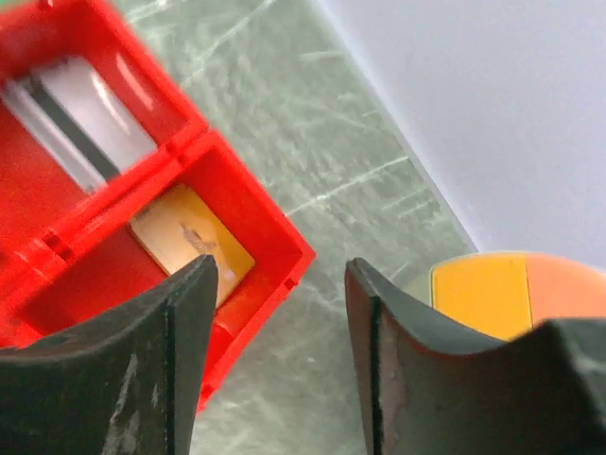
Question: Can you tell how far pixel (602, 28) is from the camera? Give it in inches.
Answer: roughly 13.5 inches

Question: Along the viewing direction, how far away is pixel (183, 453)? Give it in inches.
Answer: roughly 4.3 inches

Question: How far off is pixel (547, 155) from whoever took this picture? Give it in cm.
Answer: roughly 44.0 centimeters

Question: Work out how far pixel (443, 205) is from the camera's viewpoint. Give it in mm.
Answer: roughly 523 millimeters

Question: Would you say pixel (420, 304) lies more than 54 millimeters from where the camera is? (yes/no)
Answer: yes

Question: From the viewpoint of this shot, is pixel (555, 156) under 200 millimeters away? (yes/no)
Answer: no

